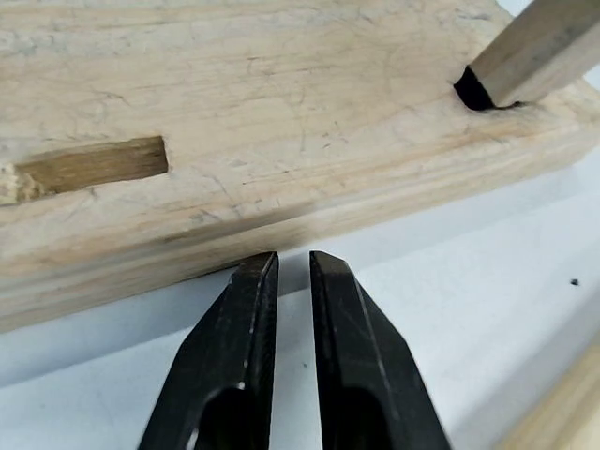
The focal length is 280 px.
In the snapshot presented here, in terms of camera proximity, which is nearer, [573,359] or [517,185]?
[573,359]

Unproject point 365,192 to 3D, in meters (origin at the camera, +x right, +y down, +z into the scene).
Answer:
(0.021, -0.015, 0.086)

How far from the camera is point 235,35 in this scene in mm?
103

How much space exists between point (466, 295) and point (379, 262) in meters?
0.034

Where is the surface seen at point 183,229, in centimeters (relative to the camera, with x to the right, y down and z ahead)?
(-2.8, -0.3, 7.0)

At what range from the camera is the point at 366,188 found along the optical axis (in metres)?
0.085

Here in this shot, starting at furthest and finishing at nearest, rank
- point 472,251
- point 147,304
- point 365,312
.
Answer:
point 472,251 → point 147,304 → point 365,312

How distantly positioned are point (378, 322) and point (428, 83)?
0.092m

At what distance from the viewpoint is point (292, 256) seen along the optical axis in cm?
10.5

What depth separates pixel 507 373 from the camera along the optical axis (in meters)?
0.096

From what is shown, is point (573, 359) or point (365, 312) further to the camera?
point (573, 359)

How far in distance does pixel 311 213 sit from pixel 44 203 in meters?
0.067

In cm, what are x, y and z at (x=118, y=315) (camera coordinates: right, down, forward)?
(-5.5, 2.2, 8.8)

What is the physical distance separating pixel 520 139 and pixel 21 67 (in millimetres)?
162

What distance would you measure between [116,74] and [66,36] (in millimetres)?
27

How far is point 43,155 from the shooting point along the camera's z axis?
7.3cm

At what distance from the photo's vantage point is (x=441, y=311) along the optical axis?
104 mm

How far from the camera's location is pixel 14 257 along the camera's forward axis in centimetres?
6.3

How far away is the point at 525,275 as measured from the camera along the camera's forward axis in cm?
11.3

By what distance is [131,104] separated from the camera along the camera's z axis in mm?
84

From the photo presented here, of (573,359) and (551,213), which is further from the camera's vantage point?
(551,213)

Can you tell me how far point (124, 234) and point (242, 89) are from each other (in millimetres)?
58

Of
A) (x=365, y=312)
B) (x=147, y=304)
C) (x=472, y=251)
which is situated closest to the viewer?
(x=365, y=312)
